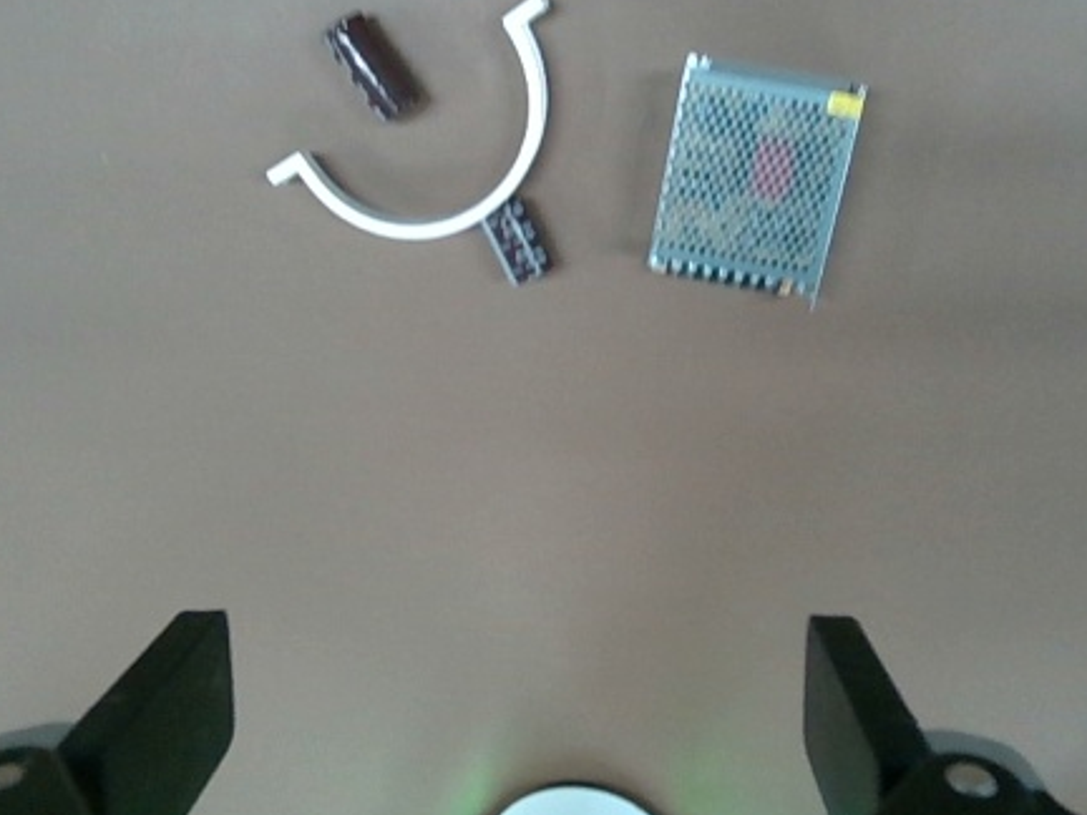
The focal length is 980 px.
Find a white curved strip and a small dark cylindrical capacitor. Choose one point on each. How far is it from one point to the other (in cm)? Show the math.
White curved strip: pixel (300, 164), depth ~ 58.6 cm
Small dark cylindrical capacitor: pixel (356, 38), depth ~ 56.1 cm
Gap in the image plane ~ 7.9 cm
Depth gap = 58.6 - 56.1 = 2.5 cm
Total distance = sqrt(gap in the image plane**2 + depth gap**2) = sqrt(7.9**2 + 2.5**2) = 8.3 cm
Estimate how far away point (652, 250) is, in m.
0.572
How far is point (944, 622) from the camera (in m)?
0.660
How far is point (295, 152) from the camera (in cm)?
60.8
